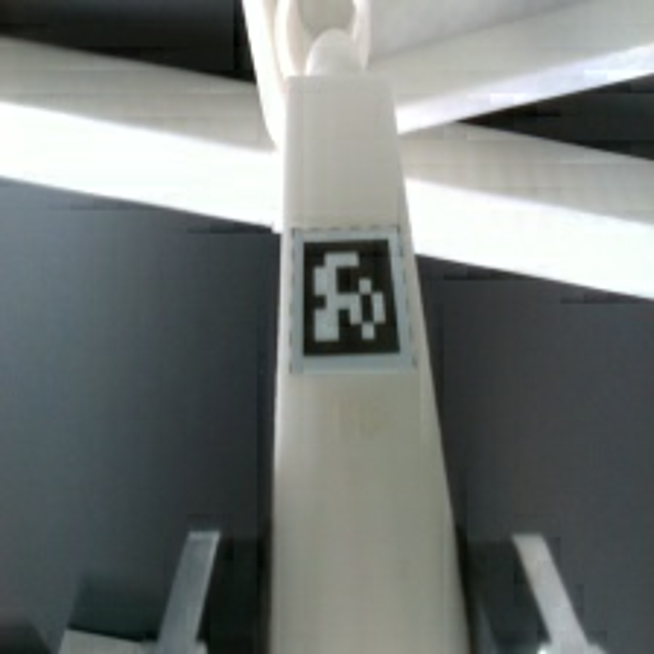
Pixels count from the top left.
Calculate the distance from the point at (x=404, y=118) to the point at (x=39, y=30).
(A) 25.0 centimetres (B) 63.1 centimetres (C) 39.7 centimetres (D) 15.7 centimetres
D
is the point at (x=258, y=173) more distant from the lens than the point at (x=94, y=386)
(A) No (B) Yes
A
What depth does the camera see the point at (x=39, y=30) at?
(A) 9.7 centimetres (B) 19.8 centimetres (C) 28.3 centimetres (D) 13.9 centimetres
B
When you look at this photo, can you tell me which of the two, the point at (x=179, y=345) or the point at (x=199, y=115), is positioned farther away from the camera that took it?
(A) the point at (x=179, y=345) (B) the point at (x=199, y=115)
A
